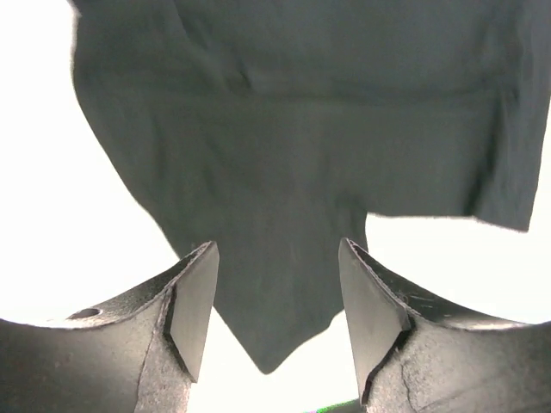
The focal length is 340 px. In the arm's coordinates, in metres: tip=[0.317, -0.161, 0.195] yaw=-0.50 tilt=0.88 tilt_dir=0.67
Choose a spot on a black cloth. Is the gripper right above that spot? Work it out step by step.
Black cloth: pixel (261, 124)
Spot straight below the gripper: (195, 211)
Gap right in the picture ≈ 0.067 m
Gap up in the picture ≈ 0.086 m
Picture right, in the arm's axes = (cos(yaw), sin(yaw)) = (cos(-0.50), sin(-0.50)) = (0.878, -0.479)
Picture up, in the arm's axes = (-sin(yaw), cos(yaw)) = (0.479, 0.878)
Move = gap right × picture right + gap up × picture up = 0.067 × (0.878, -0.479) + 0.086 × (0.479, 0.878) = (0.100, 0.043) m
Goal = tip + move = (0.317, -0.161) + (0.100, 0.043) = (0.417, -0.118) m
Length of the move = √(0.100² + 0.043²) = 0.109 m
Lined up (within 0.02 m)? 0.109 ≥ 0.02, so no
